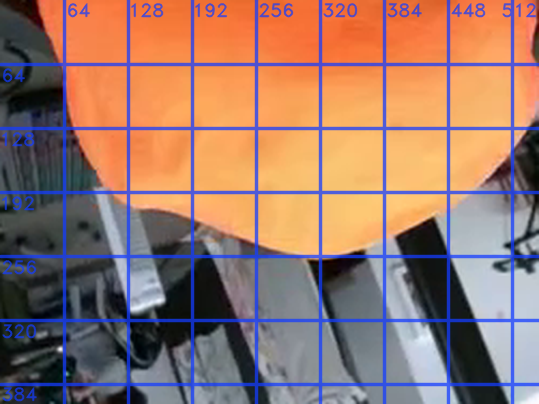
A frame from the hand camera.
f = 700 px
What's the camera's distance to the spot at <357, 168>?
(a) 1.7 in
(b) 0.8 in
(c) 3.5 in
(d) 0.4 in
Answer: c
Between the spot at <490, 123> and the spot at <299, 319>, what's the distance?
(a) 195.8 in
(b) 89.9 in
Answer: a
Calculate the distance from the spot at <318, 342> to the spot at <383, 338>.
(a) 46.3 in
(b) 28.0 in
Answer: b
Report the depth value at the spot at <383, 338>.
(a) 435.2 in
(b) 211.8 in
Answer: b
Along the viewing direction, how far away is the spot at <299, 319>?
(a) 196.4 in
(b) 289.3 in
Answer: a
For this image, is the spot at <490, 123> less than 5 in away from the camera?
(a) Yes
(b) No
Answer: a
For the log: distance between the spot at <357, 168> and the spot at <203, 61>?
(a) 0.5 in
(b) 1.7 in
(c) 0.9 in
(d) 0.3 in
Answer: c
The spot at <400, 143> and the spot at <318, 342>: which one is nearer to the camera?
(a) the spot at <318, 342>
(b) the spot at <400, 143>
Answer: b
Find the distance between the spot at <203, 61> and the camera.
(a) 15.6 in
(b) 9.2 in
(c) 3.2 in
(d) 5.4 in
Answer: c
